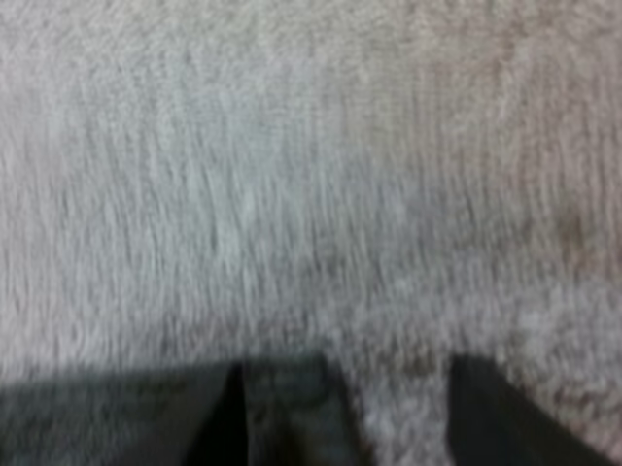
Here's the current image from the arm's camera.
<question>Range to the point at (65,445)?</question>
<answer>about 13.3 centimetres</answer>
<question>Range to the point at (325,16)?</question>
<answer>about 12.7 centimetres</answer>
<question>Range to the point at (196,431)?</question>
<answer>about 9.2 centimetres</answer>
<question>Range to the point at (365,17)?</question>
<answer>about 12.5 centimetres</answer>
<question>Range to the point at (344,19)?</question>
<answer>about 12.6 centimetres</answer>
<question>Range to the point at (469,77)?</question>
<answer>about 11.9 centimetres</answer>
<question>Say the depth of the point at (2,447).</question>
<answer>about 13.7 centimetres</answer>
